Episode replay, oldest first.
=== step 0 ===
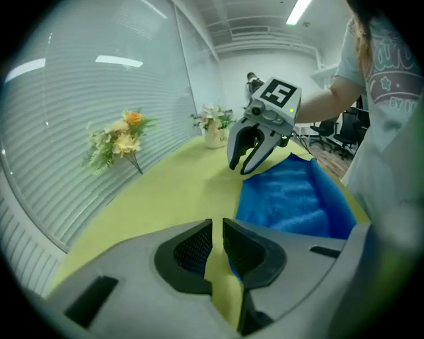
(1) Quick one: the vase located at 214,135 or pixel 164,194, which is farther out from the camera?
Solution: the vase located at 214,135
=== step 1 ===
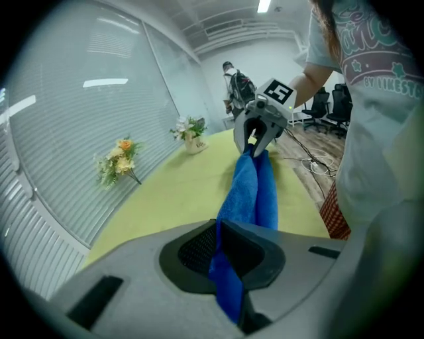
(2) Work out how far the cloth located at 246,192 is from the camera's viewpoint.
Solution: 13.7cm
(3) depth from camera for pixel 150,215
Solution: 22.3cm
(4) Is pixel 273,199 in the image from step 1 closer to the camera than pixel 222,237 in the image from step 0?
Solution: no
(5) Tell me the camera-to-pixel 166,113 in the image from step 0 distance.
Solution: 48.2cm
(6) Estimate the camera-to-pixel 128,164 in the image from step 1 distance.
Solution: 32.5cm
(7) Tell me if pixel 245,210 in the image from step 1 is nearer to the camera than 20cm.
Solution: yes
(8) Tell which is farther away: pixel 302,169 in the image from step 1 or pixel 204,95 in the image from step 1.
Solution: pixel 204,95 in the image from step 1
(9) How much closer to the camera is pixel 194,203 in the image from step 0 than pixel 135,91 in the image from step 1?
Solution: 24.0cm
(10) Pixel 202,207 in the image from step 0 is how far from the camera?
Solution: 16.7cm
